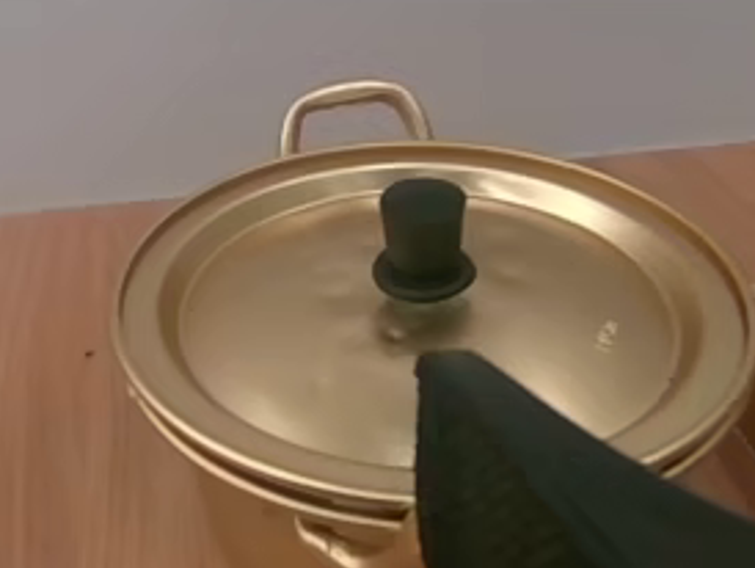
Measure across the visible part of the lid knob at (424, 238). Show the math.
True size ~ 3.4 cm
Endpoints: (424, 177), (424, 304)
Size in pixels = 304 - 177 = 127 px
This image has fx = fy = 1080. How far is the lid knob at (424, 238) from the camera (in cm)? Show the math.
Depth = focal length * true size / size in pixels = 1080 * 3.4 / 127 = 28.9 cm
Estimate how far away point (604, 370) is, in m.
0.26
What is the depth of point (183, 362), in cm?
28.1
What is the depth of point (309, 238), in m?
0.33
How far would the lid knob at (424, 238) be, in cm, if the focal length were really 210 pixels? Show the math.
Depth = focal length * true size / size in pixels = 210 * 3.4 / 127 = 5.6 cm
